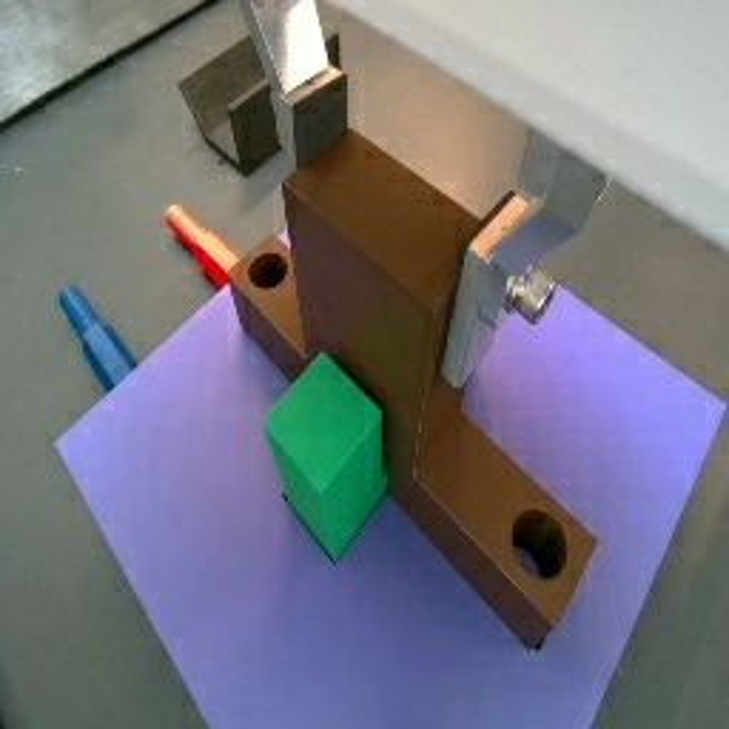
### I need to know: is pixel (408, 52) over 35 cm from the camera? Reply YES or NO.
YES.

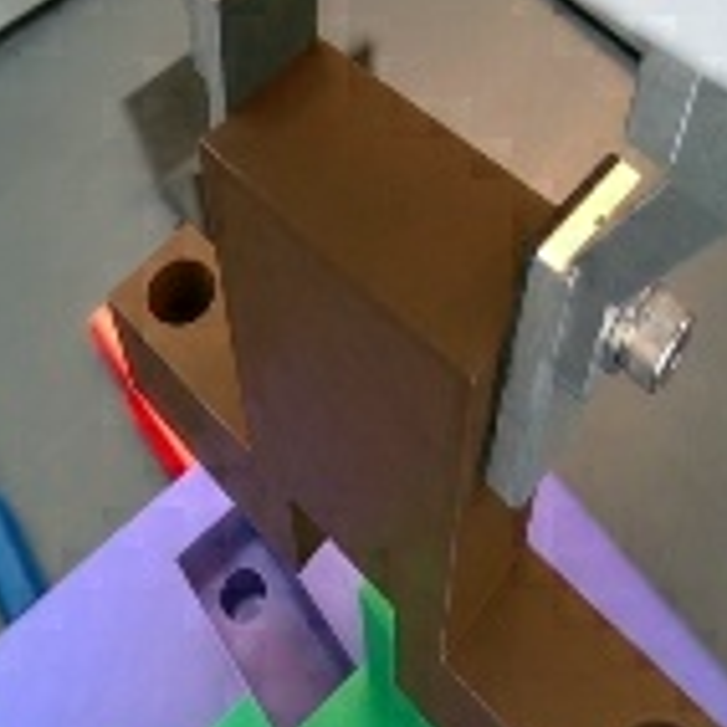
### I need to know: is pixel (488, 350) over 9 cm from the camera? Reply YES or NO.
YES.

